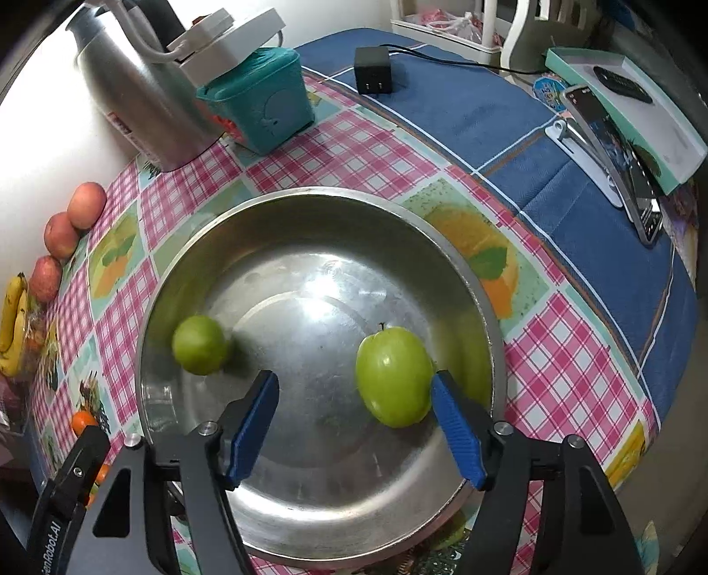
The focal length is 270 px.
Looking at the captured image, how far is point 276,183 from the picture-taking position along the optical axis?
0.209 m

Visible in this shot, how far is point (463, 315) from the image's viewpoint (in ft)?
0.441

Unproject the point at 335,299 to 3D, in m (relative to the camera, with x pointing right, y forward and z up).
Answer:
(-0.012, 0.171, -0.008)

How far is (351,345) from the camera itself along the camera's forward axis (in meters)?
0.161

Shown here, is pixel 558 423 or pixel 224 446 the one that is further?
pixel 558 423

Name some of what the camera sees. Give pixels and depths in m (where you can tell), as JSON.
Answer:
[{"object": "steel thermos", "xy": [141, 88]}, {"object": "teal box", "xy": [260, 109], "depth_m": 0.178}, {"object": "black charger", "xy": [373, 71], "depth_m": 0.208}, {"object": "stand", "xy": [585, 162]}, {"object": "steel bowl", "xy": [465, 274], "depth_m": 0.131}, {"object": "boxed tray", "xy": [629, 109]}]

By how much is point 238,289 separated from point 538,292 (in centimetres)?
20.9

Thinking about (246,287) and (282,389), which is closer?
(282,389)

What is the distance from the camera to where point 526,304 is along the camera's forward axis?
151 millimetres

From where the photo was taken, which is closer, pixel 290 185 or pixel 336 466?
pixel 336 466

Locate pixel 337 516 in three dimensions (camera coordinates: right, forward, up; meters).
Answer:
(-0.010, 0.121, -0.138)

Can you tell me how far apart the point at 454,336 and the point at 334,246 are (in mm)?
94

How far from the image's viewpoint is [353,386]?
0.153 meters

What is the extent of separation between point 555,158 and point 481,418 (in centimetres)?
25.5

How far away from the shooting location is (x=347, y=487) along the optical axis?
13.2cm

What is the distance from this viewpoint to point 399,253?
0.158 m

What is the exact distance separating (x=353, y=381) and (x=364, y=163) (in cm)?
16.3

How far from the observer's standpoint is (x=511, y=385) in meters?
0.137
